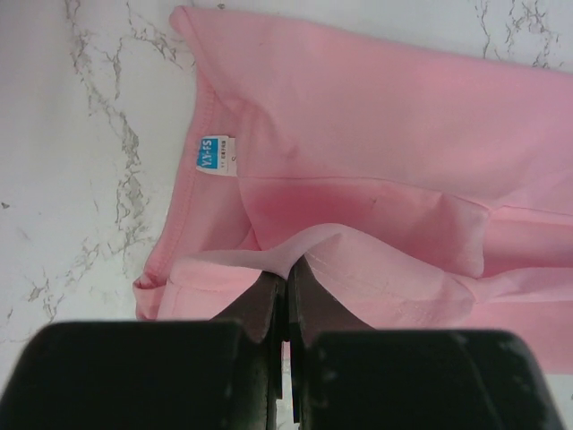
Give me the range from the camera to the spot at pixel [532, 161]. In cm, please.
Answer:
The z-distance from the camera to the spot at pixel [532, 161] is 25.8 centimetres.
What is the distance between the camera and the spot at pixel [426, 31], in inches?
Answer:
Looking through the camera, the spot at pixel [426, 31] is about 9.4 inches away.
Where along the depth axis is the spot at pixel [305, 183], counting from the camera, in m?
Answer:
The estimated depth of the spot at pixel [305, 183] from the camera is 0.230 metres.
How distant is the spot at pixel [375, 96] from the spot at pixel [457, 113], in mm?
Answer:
The straight-line distance between the spot at pixel [457, 113] and the spot at pixel [375, 96] is 61 millimetres.
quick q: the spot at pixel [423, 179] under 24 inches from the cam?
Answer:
yep
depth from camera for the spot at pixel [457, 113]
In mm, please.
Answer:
Along the camera's viewing axis, the spot at pixel [457, 113] is 248 millimetres out.
